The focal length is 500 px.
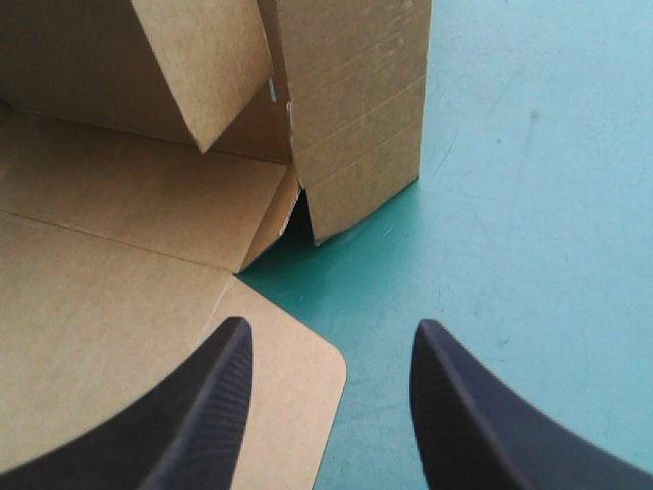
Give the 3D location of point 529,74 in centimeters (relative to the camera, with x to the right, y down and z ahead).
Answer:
(16.7, -12.1, 41.6)

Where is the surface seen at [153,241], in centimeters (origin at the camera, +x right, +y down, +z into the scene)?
(-12.5, 1.5, 36.9)

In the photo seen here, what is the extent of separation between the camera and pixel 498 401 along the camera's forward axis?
8.4 centimetres

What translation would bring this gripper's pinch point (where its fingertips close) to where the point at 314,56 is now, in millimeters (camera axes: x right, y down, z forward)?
(-6, -107, 108)

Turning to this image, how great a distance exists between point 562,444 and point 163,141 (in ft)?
1.307

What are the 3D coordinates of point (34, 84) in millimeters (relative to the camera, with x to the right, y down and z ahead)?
(-225, -106, 394)

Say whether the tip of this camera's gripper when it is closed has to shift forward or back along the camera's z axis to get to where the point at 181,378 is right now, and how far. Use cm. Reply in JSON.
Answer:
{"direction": "back", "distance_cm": 3.2}

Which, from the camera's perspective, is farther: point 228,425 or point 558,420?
point 558,420

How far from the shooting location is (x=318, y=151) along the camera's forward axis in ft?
0.904

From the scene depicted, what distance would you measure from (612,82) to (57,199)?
1.465 feet

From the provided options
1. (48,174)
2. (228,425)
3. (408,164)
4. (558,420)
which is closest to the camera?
(228,425)

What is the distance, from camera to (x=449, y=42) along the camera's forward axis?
0.447 m

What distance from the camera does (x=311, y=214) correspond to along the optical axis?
30.8 cm

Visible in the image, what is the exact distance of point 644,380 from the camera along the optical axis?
11.18 inches

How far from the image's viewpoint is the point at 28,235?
386 millimetres

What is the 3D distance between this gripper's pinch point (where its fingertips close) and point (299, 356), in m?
0.199

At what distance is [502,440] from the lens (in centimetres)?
7.2

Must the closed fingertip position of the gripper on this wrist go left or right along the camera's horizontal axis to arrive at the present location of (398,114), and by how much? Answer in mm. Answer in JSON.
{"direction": "right", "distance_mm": 42}

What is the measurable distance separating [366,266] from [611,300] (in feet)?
0.493

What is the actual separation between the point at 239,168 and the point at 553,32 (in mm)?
294

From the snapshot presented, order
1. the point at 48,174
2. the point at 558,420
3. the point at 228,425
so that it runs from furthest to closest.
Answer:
1. the point at 48,174
2. the point at 558,420
3. the point at 228,425

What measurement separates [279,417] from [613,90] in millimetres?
346

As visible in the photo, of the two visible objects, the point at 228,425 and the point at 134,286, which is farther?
the point at 134,286

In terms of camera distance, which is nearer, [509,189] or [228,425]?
[228,425]

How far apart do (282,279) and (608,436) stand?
208 millimetres

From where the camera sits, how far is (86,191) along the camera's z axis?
0.402 meters

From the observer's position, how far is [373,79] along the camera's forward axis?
10.38 inches
